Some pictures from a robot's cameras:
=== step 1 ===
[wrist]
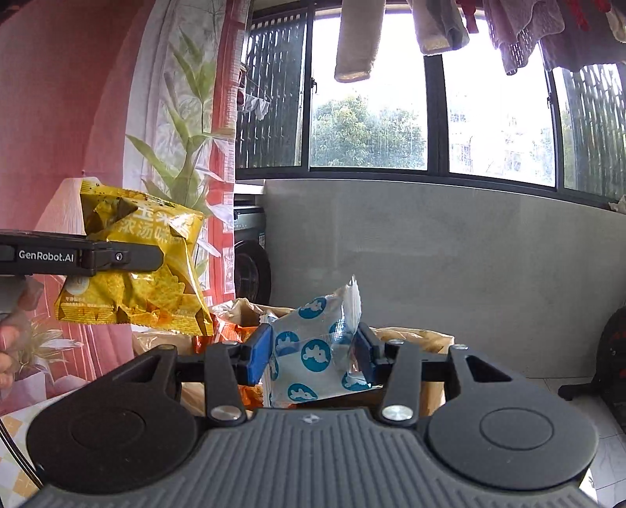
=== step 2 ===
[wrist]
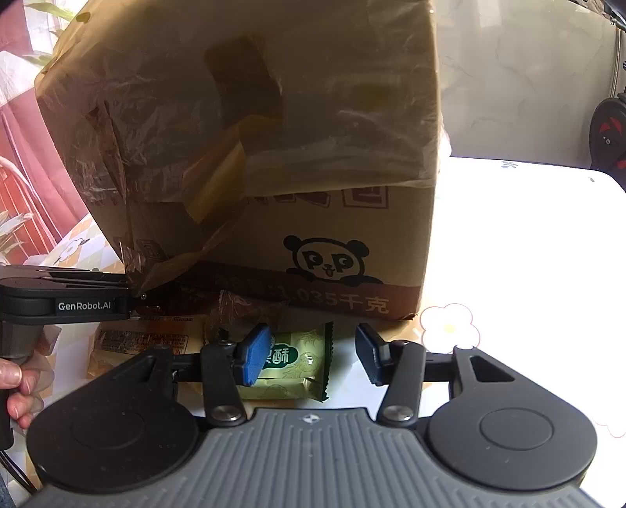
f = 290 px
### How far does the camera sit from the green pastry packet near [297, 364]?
That's 0.15 meters.

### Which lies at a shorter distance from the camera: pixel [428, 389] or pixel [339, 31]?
Looks like pixel [339, 31].

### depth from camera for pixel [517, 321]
About 0.15 meters.

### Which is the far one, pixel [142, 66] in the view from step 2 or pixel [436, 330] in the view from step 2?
The more distant is pixel [436, 330] in the view from step 2.

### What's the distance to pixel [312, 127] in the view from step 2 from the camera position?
0.10 meters from the camera.

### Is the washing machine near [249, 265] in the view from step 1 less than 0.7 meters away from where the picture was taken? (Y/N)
N

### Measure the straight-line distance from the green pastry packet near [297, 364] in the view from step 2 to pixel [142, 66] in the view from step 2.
Estimated: 0.17 meters.

